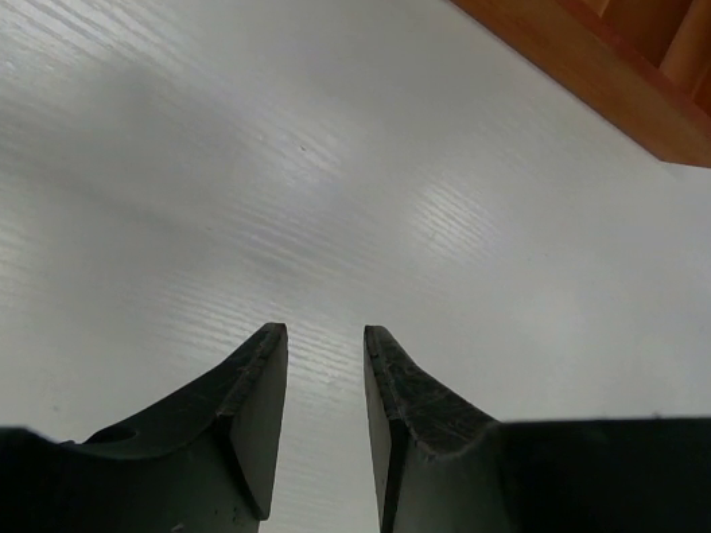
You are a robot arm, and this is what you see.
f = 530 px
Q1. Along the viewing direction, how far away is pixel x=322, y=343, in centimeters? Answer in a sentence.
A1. That's 24.0 cm.

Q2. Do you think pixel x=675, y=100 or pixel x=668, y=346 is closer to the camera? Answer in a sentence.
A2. That's pixel x=675, y=100.

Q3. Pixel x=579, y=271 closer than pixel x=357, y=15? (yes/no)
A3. no

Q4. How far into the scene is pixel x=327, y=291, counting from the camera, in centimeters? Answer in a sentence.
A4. I'd estimate 23.3 cm.

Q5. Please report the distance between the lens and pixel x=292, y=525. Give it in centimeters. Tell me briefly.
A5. About 26.4 cm.

